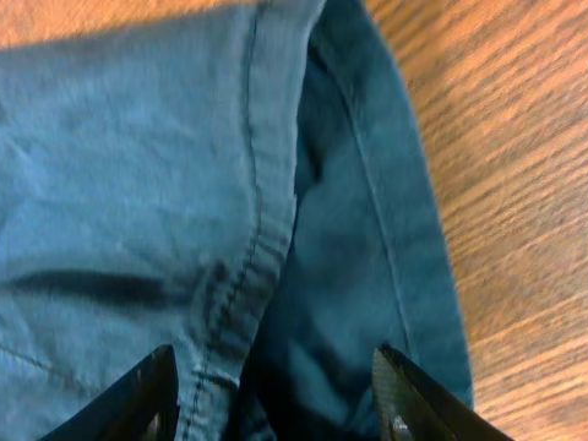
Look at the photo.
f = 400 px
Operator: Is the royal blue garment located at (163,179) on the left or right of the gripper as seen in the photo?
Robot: left
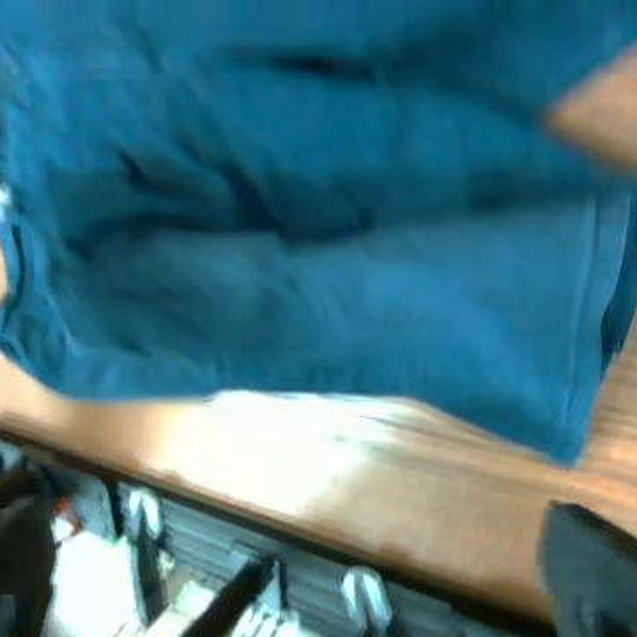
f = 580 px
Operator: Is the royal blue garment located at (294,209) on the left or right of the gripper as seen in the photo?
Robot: left
